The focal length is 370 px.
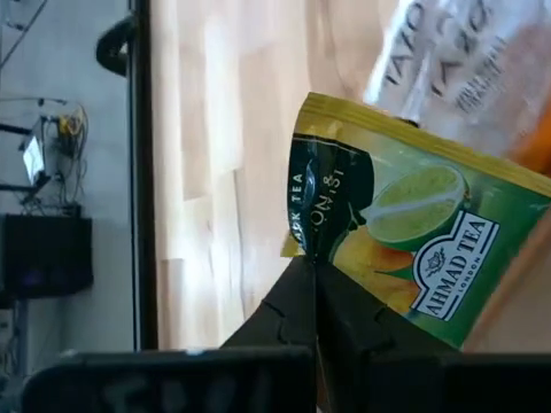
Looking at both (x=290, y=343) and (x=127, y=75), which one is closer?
(x=290, y=343)

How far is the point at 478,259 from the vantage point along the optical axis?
0.340 ft

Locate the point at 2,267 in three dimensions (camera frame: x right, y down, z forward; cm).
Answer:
(-165.0, 37.2, 225.7)

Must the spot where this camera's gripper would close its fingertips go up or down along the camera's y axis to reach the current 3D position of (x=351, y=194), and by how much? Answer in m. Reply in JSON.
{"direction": "up", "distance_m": 0.023}

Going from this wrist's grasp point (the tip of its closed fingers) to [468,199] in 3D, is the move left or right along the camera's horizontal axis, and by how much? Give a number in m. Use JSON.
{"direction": "right", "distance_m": 0.040}

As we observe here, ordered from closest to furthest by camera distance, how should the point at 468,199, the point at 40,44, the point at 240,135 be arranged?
1. the point at 468,199
2. the point at 240,135
3. the point at 40,44

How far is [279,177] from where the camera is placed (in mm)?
280

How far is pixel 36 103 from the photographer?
10.680 feet

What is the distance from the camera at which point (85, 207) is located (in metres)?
2.714

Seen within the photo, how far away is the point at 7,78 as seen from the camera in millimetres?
4162

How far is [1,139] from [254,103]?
442.8cm

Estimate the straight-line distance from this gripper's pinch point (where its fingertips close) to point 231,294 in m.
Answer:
0.211

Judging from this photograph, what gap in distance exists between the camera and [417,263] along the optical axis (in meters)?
0.104

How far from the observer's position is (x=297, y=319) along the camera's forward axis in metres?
0.068

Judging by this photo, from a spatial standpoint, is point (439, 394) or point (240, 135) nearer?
point (439, 394)

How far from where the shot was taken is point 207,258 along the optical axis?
13.03 inches

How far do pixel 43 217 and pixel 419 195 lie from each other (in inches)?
111.88

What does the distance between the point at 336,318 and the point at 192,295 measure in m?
0.289

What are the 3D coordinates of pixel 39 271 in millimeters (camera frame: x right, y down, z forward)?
(-1510, 415, 2387)

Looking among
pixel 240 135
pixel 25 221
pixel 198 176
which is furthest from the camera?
pixel 25 221

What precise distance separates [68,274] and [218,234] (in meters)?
2.586

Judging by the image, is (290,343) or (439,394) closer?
(439,394)

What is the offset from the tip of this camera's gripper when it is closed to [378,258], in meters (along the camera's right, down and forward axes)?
(0.017, -0.005, -0.005)

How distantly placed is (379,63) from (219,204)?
209 mm

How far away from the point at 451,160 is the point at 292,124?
18.7cm

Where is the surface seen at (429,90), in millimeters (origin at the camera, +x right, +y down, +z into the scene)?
(49, -37, 116)

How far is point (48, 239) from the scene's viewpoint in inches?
96.73
